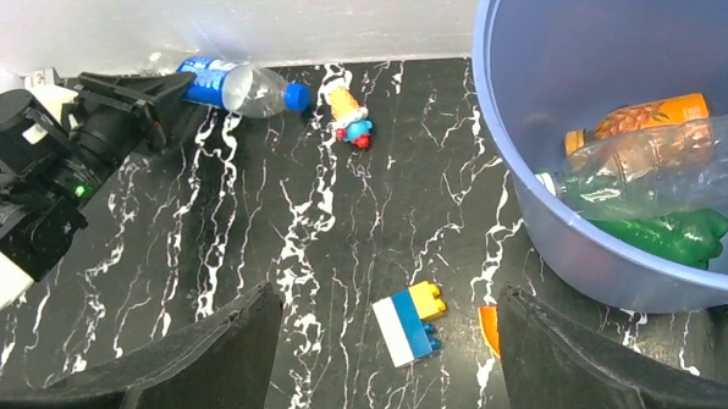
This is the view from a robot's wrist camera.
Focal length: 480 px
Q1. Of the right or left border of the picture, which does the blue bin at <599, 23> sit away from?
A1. Left

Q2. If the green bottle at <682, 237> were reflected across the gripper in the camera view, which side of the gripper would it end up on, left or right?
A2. Left

